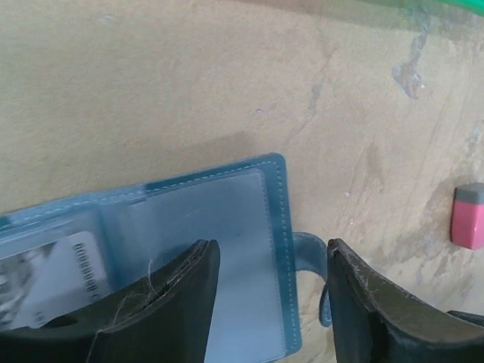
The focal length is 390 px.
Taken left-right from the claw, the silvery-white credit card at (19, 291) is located 0.074 m left.
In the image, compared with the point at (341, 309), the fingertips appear higher.
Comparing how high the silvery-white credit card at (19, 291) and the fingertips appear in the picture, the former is lower.
